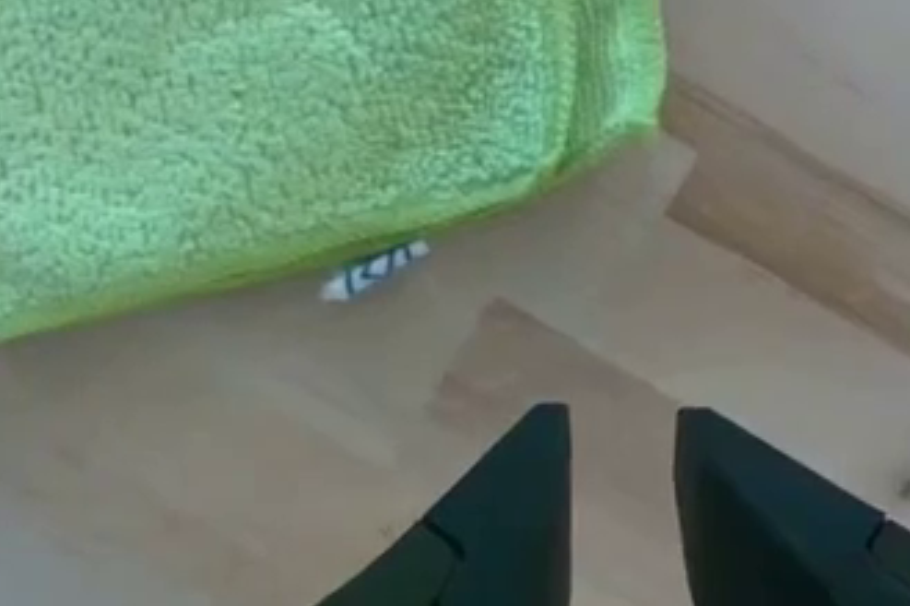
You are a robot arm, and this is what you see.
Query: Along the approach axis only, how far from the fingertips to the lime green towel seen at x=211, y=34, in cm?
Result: 7.2 cm
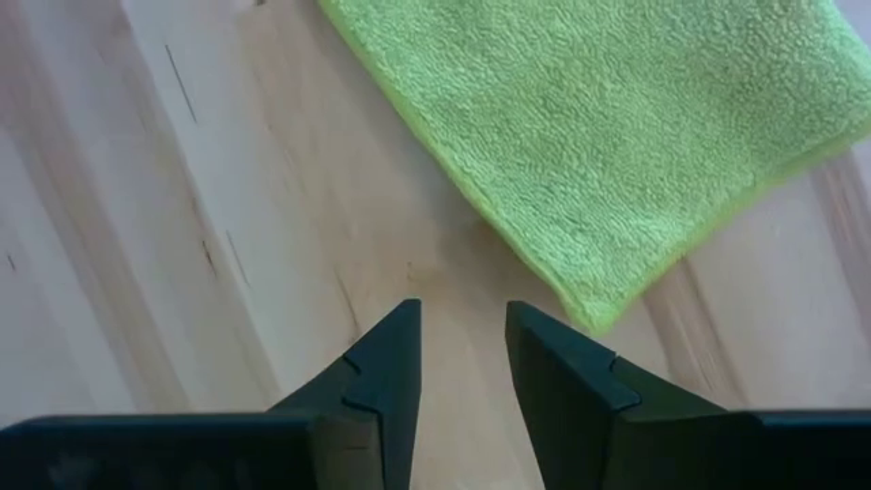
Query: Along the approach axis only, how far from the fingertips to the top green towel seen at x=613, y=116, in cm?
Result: 9.4 cm
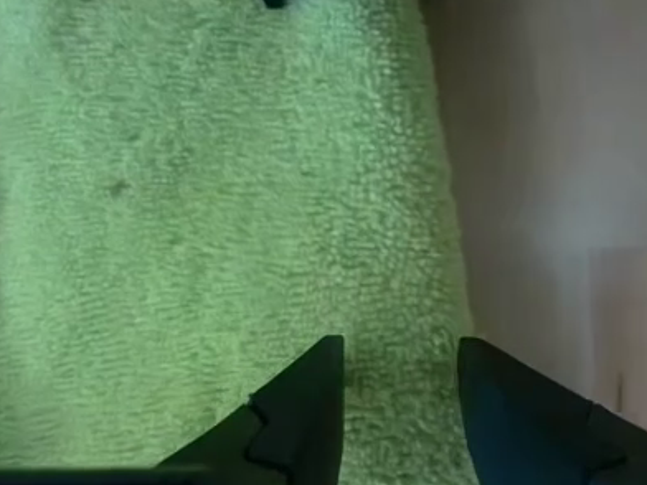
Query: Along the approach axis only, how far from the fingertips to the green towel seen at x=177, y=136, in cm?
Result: 3.7 cm
